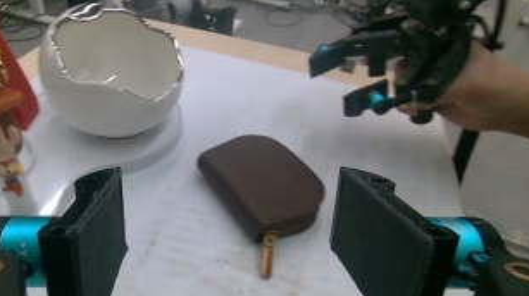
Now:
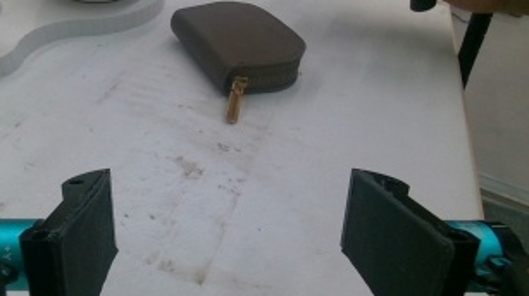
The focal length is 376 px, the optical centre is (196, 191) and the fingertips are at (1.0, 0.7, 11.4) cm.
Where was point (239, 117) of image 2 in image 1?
[272, 271]
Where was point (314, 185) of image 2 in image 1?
out of view
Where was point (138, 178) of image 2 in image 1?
out of view
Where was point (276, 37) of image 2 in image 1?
[298, 180]
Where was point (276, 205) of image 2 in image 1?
out of view
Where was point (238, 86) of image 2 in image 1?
[270, 240]
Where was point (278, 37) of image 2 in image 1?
[299, 180]
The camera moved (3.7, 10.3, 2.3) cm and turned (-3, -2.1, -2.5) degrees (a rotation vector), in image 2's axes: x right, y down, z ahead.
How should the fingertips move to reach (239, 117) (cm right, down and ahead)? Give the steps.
Same point in image 1: (272, 271)
Lens distortion: small
With the camera's turn undone = (272, 271) rotated by (3, 2.1, 2.5) degrees = (282, 255)
Parallax in y = 255 - 117 = 138 px
Pixels from centre = 255 - 191 = 64 px
Depth = (focal length * move down - pixels from centre * move ahead) / parallax = (376 * 10.3 - 64 * 2.3) / 138 = (3872.8 - 147.2) / 138 = 3725.6 / 138 = 27.0 cm
Right of the camera = (x - centre x) * depth / focal length = (239 - 196) * 27.0 / 376 = 3.1 cm
Down from the camera = (y - centre y) * depth / focal length = (117 - 191) * 27.0 / 376 = -5.3 cm
Offset = (right, down, depth) - fingertips = (3.1, -5.3, 27.0) - (1.0, 0.7, 11.4) = (2.1, -6.0, 15.6) cm
Between the fingers? no
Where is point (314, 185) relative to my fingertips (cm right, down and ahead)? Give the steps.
Same point in image 1: out of view, so can't triangulate
Depth ≈ 23.4 cm
Right of the camera = (x - centre x) * depth / focal length = (314 - 196) * 23.4 / 376 = 7.3 cm
Down from the camera = (y - centre y) * depth / focal length = (185 - 191) * 23.4 / 376 = -0.4 cm
Offset = (right, down, depth) - fingertips = (7.3, -0.4, 23.4) - (1.0, 0.7, 11.4) = (6.3, -1.1, 12.0) cm
Between the fingers? no
